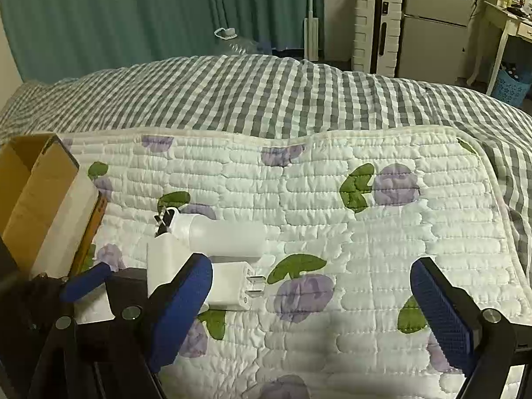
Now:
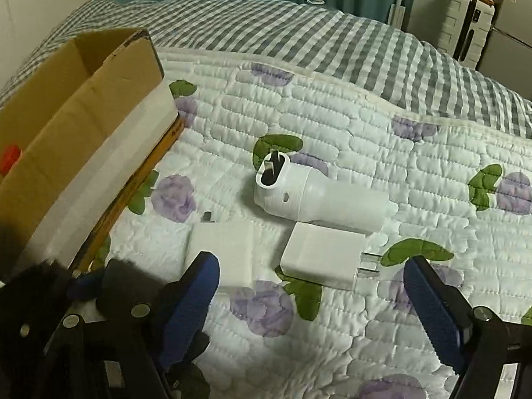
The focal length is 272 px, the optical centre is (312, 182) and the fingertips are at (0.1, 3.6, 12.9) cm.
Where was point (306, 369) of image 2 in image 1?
[228, 380]
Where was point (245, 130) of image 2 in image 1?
[147, 194]
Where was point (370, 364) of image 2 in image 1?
[270, 370]
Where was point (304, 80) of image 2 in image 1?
[182, 140]
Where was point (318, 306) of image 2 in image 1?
[224, 327]
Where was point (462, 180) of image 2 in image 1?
[332, 189]
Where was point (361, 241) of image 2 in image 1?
[243, 268]
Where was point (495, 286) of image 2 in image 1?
[368, 284]
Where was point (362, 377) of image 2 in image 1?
[264, 381]
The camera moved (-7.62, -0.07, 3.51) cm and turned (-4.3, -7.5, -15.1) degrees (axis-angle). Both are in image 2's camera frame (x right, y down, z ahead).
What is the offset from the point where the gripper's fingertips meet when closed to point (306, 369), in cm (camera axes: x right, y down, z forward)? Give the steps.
In image 1: (228, 380)
Lens distortion: too large to triangulate
Depth ≈ 14.7 cm
Right of the camera ≈ -0.4 cm
Down from the camera ≈ 12.3 cm
From the fingertips = (right, down, depth) − fingertips = (-0.4, 12.3, 14.7) − (0.1, 3.6, 12.9) = (-0.5, 8.7, 1.8) cm
Between the fingers? no
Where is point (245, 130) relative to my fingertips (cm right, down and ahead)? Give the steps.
In image 1: (147, 194)
Lens distortion: too large to triangulate
Depth ≈ 23.5 cm
Right of the camera ≈ -6.0 cm
Down from the camera ≈ -4.7 cm
From the fingertips = (right, down, depth) − fingertips = (-6.0, -4.7, 23.5) − (0.1, 3.6, 12.9) = (-6.1, -8.3, 10.6) cm
Between the fingers? no
